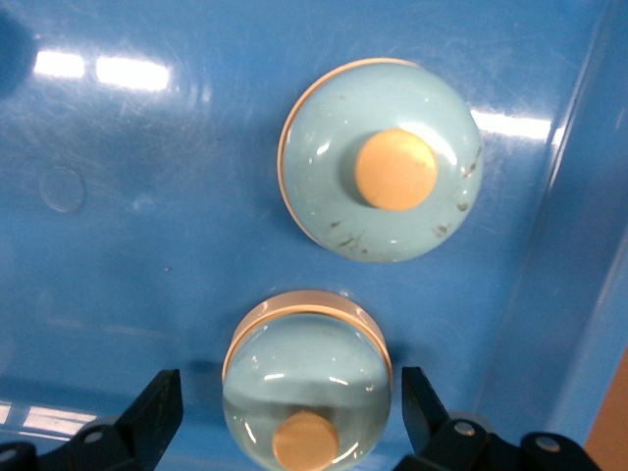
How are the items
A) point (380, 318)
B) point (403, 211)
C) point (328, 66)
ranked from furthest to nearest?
point (380, 318), point (328, 66), point (403, 211)

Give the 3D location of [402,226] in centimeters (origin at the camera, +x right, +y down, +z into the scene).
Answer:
(2.3, -0.3, 10.1)

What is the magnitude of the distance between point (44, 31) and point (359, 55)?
0.342 ft

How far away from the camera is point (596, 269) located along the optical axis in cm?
11.9

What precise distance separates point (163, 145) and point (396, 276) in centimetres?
9.7

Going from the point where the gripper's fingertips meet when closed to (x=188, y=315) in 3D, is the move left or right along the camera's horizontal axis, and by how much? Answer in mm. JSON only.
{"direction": "left", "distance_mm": 39}

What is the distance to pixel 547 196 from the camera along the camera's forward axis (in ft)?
0.446

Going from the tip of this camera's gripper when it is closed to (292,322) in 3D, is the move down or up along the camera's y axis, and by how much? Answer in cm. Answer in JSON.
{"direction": "up", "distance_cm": 3.1}

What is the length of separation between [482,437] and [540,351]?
0.050m

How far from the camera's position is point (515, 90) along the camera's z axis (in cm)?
12.8

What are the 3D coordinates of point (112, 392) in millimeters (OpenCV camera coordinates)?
(-86, 65, 158)

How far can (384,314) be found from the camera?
14.8 centimetres

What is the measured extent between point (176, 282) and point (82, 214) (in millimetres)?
42

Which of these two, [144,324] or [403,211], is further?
[144,324]

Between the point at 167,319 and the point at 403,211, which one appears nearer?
the point at 403,211

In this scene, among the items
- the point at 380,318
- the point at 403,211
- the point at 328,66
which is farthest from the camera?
the point at 380,318

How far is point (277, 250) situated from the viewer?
0.466 feet

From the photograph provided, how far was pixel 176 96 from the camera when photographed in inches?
5.08

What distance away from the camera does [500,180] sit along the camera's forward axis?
13.5cm

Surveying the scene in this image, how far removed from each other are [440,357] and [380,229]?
79 millimetres

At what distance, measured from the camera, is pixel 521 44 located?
0.125m

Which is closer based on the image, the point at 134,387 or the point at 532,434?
the point at 532,434

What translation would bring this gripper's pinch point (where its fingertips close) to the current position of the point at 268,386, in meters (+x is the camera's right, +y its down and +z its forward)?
(-0.004, -0.014, -0.047)

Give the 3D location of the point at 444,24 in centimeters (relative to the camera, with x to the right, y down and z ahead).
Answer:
(4.2, -7.0, 12.3)

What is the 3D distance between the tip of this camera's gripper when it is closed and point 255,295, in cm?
4.3

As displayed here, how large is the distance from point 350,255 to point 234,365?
5.5 cm

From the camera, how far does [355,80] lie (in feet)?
0.332
